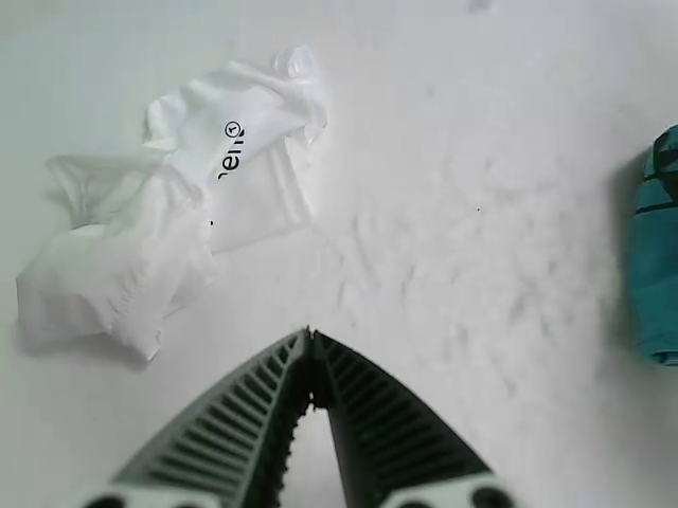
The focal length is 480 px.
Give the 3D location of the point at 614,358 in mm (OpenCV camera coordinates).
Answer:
(159, 61, 278)

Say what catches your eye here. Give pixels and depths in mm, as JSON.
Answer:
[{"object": "crumpled white shirt", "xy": [181, 202], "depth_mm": 319}]

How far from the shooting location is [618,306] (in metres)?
0.286

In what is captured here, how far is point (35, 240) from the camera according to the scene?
14.36 inches

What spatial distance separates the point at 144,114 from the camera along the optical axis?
1.261 ft

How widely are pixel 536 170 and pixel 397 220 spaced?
97mm

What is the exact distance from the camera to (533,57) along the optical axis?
0.342m

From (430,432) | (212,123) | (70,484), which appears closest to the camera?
(430,432)

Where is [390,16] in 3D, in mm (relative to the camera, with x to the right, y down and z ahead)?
(39, -184, 373)

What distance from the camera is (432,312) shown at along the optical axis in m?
0.302

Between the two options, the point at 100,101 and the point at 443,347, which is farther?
the point at 100,101

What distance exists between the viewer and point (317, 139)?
352 millimetres

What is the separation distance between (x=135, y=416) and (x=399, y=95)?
0.941 ft

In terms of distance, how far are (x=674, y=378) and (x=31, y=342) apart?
0.414m

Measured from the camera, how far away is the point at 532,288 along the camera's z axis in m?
0.296

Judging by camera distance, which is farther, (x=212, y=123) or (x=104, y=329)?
(x=212, y=123)

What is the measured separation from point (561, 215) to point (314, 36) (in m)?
0.231

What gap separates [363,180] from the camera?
1.101 ft
